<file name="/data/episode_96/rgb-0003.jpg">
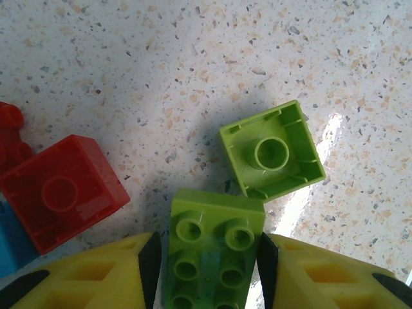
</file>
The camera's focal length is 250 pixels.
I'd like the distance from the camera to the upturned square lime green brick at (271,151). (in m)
About 0.102 m.
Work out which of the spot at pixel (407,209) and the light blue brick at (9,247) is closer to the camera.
The light blue brick at (9,247), I think.
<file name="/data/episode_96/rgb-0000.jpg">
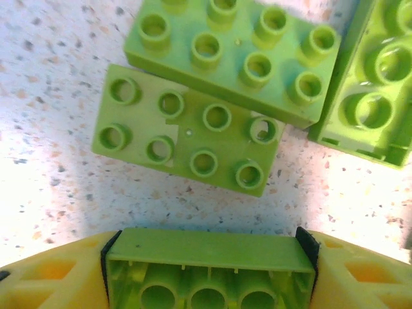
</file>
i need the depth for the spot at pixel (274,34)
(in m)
It's 0.075 m away.
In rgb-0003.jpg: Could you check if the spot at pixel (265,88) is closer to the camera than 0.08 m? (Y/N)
N.
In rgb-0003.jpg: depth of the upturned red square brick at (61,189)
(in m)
Close to 0.091 m.
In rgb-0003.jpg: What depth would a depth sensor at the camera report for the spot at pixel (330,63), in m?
I'd estimate 0.118 m.
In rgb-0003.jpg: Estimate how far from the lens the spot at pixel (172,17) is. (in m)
I'd estimate 0.115 m.
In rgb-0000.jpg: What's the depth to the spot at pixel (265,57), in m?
It's roughly 0.073 m from the lens.
